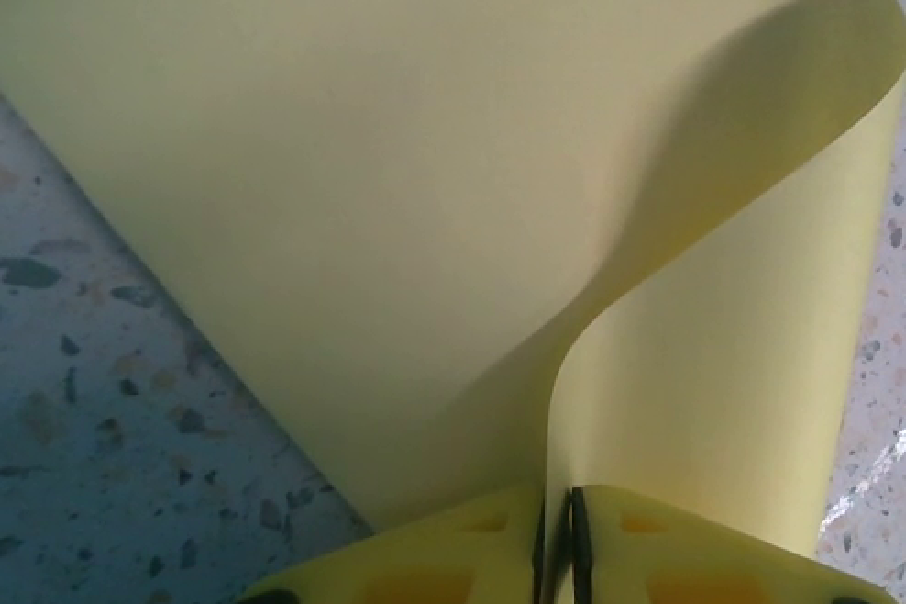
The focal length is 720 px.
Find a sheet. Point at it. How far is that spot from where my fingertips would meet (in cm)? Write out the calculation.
Where the fingertips would meet: pixel (563, 518), depth: about 9.3 cm
Sheet: pixel (428, 147), depth: about 8.3 cm
Forward = object depth - fingertip depth = 8.3 - 9.3 = -1.0 cm
Right of the fingertips: about -1.6 cm
Down from the fingertips: about -4.7 cm
Straight-line distance = sqrt(forward^2 + right^2 + down^2) = sqrt((-1.0)^2 + (-1.6)^2 + (-4.7)^2) = 5.1 cm
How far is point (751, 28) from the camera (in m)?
0.098
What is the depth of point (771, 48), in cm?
10.0
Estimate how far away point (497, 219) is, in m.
0.087
